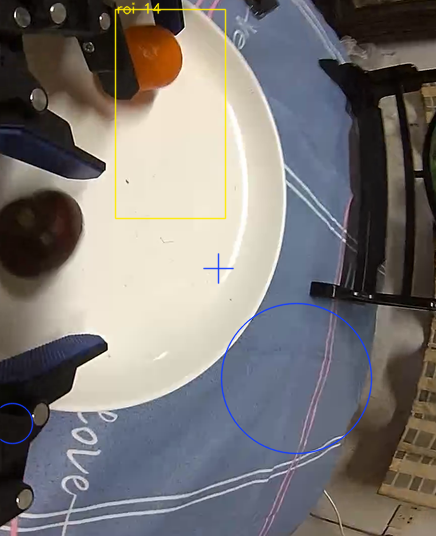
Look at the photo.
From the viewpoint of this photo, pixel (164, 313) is 18 centimetres away.
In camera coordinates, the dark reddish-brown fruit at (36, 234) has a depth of 10 centimetres.
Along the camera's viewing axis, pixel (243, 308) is 20 centimetres out.
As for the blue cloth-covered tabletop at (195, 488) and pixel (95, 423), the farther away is the blue cloth-covered tabletop at (195, 488).
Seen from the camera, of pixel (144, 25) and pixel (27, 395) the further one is pixel (144, 25).
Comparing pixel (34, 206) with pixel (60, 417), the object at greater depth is pixel (60, 417).
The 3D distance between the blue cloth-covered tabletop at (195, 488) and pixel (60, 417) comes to 14 centimetres.
